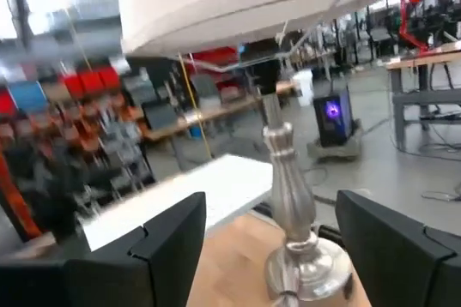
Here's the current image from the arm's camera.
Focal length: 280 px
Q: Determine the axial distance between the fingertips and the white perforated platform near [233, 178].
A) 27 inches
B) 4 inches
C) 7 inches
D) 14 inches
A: D
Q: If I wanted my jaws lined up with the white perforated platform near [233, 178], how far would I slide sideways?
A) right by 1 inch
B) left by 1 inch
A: B
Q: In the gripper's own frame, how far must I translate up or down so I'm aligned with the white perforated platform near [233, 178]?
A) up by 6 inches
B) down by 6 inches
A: B
